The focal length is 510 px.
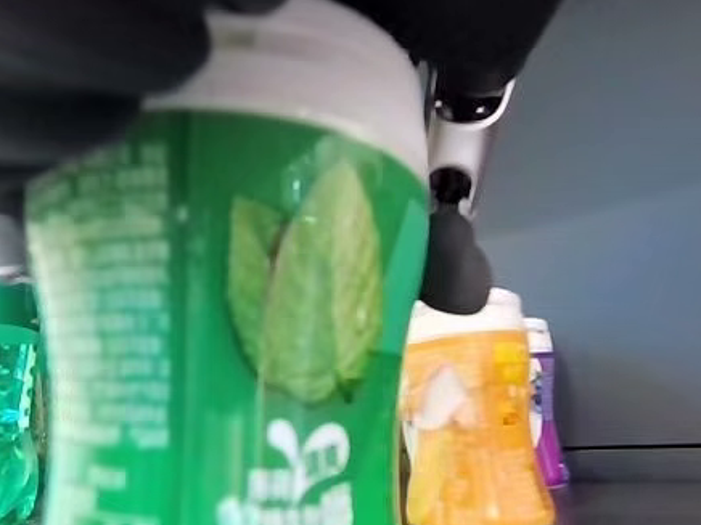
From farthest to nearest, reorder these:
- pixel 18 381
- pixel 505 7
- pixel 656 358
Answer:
1. pixel 656 358
2. pixel 18 381
3. pixel 505 7

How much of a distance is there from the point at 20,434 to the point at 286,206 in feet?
0.814

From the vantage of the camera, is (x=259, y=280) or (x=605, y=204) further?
(x=605, y=204)

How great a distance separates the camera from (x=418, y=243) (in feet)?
0.254

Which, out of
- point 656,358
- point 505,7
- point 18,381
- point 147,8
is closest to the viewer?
point 147,8

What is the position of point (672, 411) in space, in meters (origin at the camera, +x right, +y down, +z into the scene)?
(0.212, 0.100, 0.348)

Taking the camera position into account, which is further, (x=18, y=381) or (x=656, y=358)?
(x=656, y=358)

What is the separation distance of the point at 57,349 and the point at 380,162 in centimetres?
4.9

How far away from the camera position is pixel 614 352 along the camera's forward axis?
1.230 feet

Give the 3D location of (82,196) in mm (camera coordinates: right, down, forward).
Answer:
(-33, -8, 61)

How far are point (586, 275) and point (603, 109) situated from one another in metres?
0.127

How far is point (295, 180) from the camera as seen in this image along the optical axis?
6.2 centimetres

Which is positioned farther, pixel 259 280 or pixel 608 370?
pixel 608 370

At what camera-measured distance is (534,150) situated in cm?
44.2

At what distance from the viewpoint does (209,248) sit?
0.058 m

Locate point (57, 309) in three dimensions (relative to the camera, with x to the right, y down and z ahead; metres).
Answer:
(-0.038, 0.006, 0.062)

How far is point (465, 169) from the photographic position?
11.8cm

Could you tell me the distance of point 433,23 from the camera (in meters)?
0.076

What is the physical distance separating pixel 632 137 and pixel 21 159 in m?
0.429

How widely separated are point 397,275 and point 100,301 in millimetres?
39

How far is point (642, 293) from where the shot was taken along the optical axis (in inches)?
14.81

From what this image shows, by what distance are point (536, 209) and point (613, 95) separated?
97mm

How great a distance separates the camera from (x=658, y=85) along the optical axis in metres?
0.402
